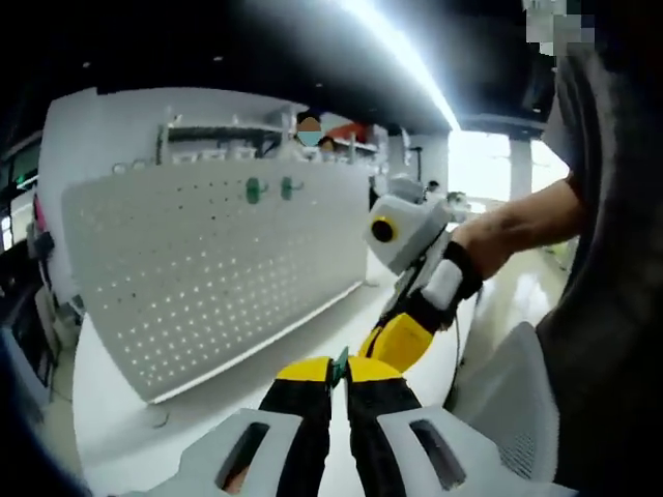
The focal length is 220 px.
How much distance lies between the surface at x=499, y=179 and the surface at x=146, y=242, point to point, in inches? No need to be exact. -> 212 in
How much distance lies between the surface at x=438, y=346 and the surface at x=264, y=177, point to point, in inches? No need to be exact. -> 19 in
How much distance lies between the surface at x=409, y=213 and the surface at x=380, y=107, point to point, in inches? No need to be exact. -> 179 in
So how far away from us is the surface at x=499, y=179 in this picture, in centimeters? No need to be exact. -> 362 cm
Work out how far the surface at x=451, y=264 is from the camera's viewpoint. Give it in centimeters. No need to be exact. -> 14 cm
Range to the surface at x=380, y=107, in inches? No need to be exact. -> 142 in
